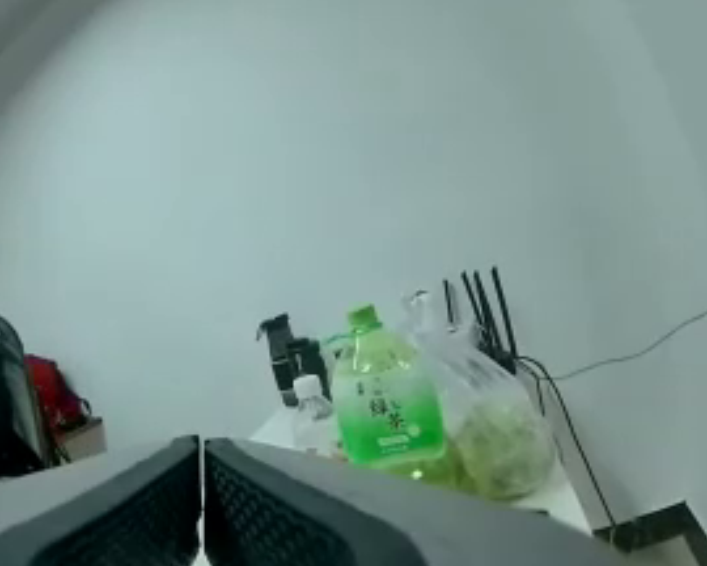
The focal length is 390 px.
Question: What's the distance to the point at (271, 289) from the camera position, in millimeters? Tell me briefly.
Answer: The estimated depth of the point at (271, 289) from the camera is 1237 mm.

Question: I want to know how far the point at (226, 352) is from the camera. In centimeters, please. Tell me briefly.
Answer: The z-distance from the camera to the point at (226, 352) is 129.0 cm.

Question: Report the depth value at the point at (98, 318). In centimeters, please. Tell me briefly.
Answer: The range from the camera to the point at (98, 318) is 137.6 cm.

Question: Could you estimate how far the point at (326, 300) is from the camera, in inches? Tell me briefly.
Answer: Along the camera's viewing axis, the point at (326, 300) is 47.8 in out.

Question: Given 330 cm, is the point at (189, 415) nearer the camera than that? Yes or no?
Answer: yes

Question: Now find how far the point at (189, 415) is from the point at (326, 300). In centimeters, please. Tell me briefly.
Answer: The distance separating the point at (326, 300) and the point at (189, 415) is roughly 68.2 cm.

